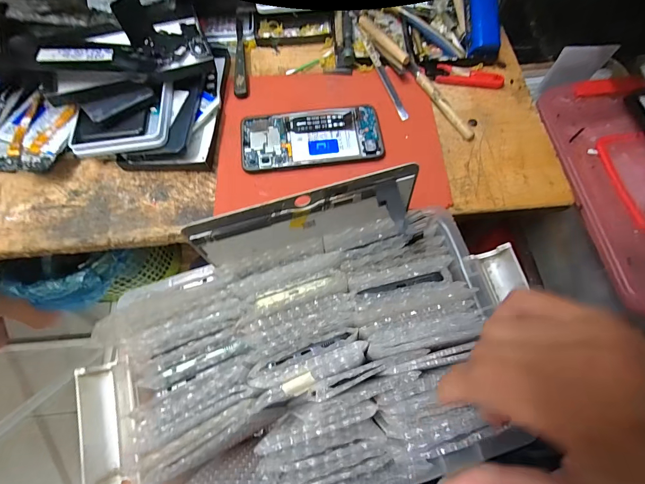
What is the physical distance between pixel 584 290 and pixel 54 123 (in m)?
0.661

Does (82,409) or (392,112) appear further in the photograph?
(392,112)

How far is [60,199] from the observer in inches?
14.23

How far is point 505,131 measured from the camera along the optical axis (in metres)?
0.387

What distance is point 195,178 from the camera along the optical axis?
1.216 feet

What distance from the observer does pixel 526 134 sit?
0.384m

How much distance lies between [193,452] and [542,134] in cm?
46.4

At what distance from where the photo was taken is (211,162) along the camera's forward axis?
0.373 m

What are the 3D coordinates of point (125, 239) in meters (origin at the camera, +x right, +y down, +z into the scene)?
(-0.206, -0.003, 0.347)

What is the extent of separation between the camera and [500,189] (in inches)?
14.13

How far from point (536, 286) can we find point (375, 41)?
425mm

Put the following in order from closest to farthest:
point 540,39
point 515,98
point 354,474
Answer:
point 354,474, point 515,98, point 540,39

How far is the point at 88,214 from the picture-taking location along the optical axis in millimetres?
354

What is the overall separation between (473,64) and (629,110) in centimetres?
20.8

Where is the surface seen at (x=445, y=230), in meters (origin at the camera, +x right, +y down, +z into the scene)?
(0.111, -0.011, 0.298)

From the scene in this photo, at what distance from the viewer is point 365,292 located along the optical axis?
0.905 feet

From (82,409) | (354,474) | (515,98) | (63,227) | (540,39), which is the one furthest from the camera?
(540,39)

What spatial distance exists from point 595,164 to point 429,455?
394 mm

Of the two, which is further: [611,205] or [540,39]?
[540,39]

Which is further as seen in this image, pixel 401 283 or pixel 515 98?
pixel 515 98

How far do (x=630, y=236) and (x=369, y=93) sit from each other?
336 millimetres

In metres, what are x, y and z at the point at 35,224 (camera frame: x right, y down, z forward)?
(-0.305, -0.018, 0.351)

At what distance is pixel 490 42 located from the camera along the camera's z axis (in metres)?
0.394
